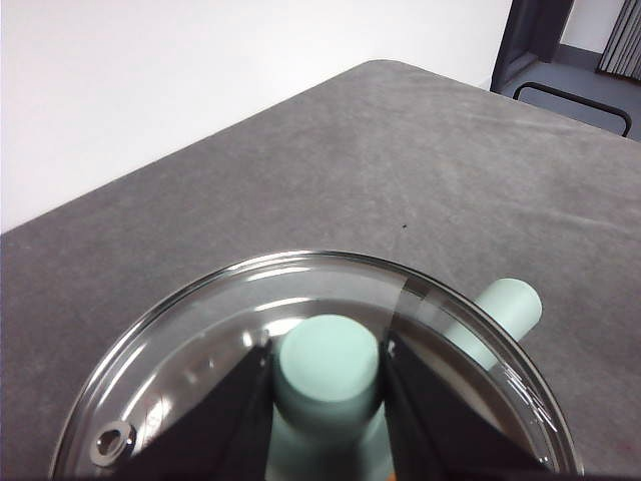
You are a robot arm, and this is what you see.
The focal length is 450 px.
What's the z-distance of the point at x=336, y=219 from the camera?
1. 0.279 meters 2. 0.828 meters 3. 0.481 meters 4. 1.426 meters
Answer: 3
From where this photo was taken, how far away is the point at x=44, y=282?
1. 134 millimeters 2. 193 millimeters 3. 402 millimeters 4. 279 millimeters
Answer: 3
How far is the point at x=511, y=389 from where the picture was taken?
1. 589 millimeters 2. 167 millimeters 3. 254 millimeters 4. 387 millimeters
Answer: 2
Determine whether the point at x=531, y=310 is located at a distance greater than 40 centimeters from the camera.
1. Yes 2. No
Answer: 2
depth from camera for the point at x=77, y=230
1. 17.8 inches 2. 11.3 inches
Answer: 1
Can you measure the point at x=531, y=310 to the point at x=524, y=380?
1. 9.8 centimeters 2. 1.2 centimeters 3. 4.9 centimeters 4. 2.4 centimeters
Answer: 1
